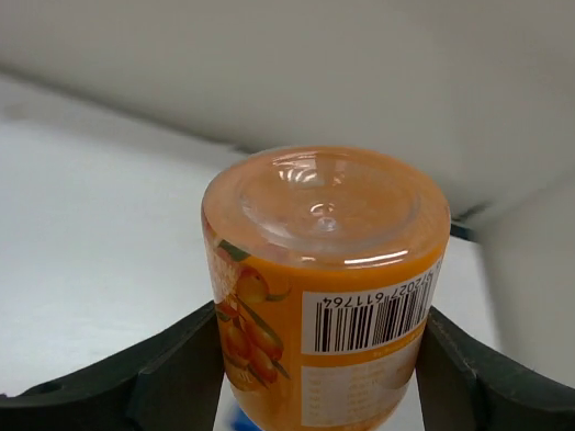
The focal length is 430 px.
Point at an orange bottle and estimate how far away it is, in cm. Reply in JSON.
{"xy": [323, 259], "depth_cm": 8.4}
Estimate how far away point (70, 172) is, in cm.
52.2
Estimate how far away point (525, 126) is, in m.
0.69
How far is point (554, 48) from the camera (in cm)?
55.0
